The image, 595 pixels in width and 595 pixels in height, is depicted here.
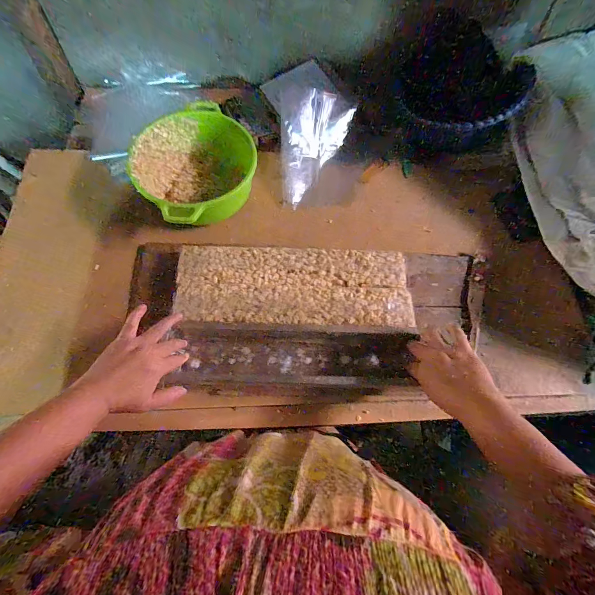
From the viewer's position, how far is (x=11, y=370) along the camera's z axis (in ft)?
1.703

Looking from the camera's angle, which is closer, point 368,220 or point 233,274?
point 233,274

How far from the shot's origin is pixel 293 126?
594 millimetres

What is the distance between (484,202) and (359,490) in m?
0.577

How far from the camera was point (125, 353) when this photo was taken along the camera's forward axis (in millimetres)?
392

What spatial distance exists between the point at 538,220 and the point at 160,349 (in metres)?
0.666

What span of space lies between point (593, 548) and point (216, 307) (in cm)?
45.7

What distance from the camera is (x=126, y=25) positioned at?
0.613 meters

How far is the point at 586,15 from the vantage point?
1.827 ft

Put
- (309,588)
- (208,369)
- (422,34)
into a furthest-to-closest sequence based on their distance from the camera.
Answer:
(422,34) → (208,369) → (309,588)

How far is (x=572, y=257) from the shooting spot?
499mm

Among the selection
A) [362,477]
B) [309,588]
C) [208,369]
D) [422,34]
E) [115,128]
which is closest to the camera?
[309,588]

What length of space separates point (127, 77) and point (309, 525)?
2.919 ft

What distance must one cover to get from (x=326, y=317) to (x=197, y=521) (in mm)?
312

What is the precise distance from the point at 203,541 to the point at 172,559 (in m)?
0.018

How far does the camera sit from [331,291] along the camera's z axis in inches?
18.98

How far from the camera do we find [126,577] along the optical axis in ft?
0.554

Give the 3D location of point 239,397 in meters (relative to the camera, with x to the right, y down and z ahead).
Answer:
(-0.090, 0.155, 0.471)

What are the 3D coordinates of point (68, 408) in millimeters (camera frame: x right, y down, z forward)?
(-256, 125, 339)

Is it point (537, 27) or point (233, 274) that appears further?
point (537, 27)

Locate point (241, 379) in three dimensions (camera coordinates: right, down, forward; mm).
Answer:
(-86, 126, 467)

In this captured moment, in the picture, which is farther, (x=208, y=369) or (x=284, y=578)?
(x=208, y=369)

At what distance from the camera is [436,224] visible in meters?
0.593
